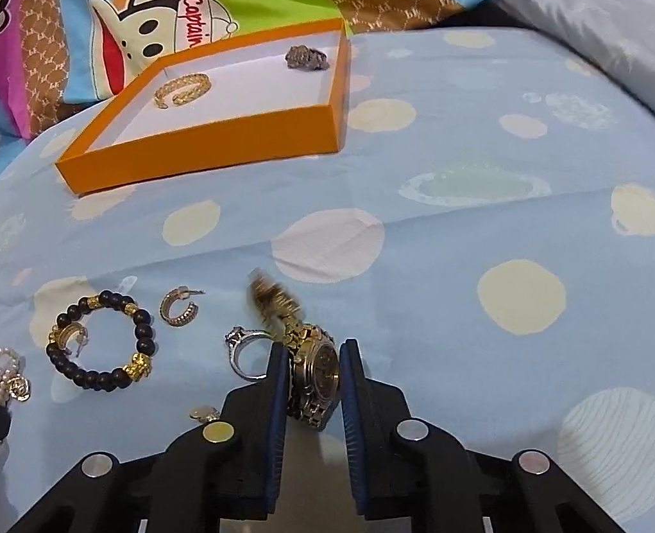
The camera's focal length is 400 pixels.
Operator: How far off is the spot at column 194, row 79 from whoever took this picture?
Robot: 351 mm
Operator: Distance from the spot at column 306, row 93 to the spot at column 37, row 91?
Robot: 495 mm
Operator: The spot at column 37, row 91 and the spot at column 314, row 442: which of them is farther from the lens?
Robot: The spot at column 37, row 91
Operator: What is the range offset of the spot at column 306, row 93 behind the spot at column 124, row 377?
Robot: 143 mm
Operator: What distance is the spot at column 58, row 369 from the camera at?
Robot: 153 mm
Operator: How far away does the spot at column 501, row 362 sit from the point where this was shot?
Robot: 123 mm
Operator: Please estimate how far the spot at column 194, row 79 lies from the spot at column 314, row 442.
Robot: 360 mm
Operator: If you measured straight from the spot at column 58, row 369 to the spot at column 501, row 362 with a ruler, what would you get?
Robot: 190 mm
